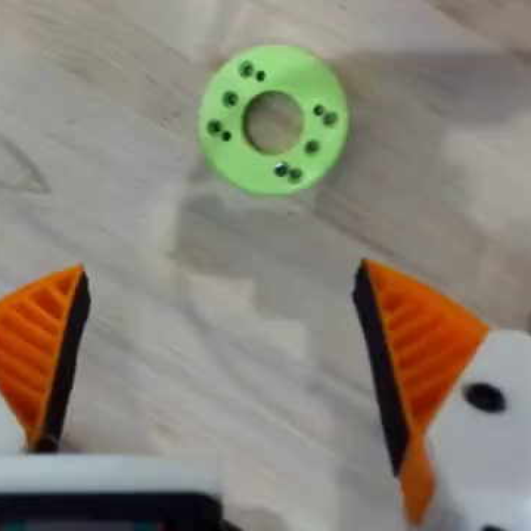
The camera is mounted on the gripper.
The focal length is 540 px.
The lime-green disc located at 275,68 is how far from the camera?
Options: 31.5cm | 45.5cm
31.5cm
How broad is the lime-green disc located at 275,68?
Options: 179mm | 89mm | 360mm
89mm
